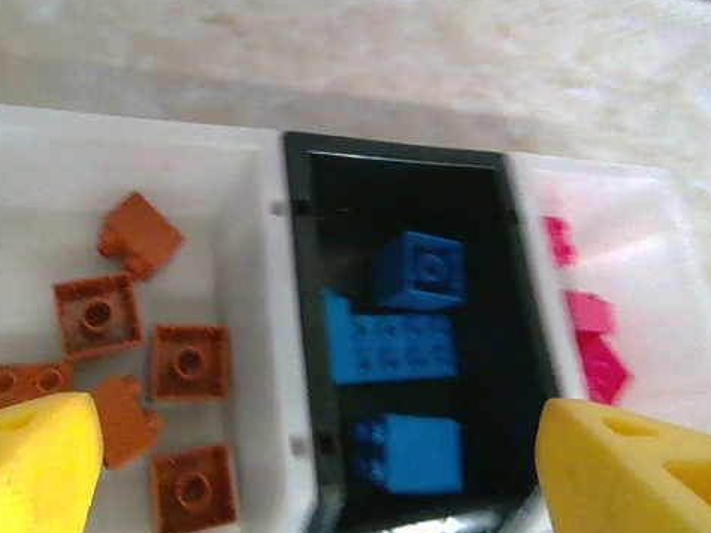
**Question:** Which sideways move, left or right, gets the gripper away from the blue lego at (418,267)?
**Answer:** left

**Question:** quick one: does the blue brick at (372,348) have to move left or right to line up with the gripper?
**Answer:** left

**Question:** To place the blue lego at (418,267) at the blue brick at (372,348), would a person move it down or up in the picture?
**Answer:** down

